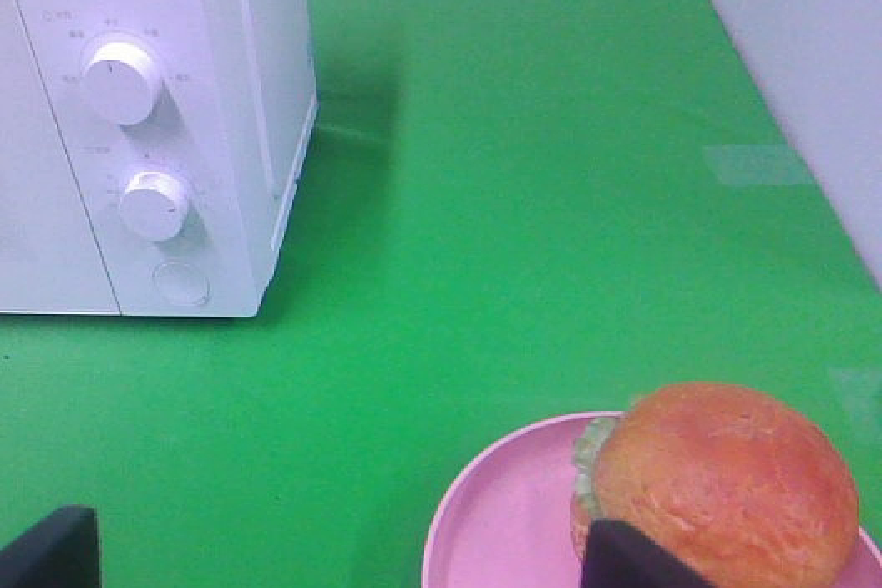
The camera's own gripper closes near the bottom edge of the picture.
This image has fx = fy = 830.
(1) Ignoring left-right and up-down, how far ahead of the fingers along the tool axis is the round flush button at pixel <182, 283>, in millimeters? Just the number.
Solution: 404
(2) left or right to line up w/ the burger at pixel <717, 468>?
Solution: right
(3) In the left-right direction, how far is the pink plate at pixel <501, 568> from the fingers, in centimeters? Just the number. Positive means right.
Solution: +8.1
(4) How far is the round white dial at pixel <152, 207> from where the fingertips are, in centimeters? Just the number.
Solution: 37.7
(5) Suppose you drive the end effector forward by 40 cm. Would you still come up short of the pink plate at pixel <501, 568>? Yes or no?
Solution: No.
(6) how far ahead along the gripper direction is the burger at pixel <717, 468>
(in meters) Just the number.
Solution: 0.193
